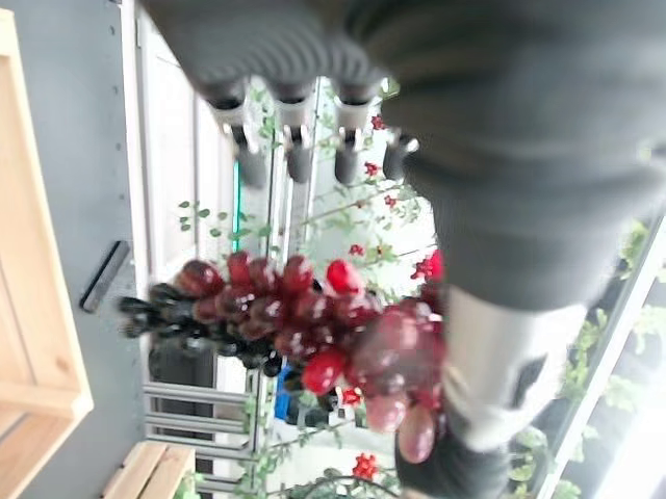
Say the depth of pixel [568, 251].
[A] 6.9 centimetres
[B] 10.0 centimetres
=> [A]
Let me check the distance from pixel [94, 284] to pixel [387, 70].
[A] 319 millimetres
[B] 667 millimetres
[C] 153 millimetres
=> [B]
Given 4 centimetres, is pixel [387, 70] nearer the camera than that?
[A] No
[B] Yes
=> [A]
